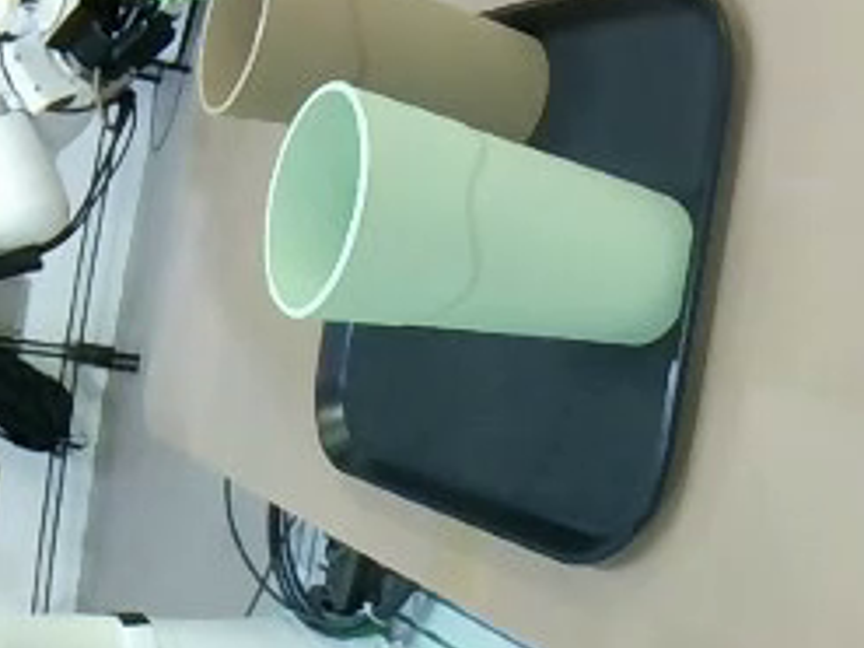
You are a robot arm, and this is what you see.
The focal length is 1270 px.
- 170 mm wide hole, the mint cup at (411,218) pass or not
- yes
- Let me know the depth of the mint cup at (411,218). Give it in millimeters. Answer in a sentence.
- The mint cup at (411,218) appears at a camera distance of 429 mm.
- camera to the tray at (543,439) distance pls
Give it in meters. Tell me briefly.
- The tray at (543,439) is at a depth of 0.593 m.
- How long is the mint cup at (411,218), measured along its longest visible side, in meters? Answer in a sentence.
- The estimated length of the mint cup at (411,218) is 0.169 m.
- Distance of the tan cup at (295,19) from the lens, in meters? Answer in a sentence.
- From where the picture was taken, the tan cup at (295,19) is about 0.531 m away.
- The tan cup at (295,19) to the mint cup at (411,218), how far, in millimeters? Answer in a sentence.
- A string stretched from the tan cup at (295,19) to the mint cup at (411,218) would measure 160 mm.
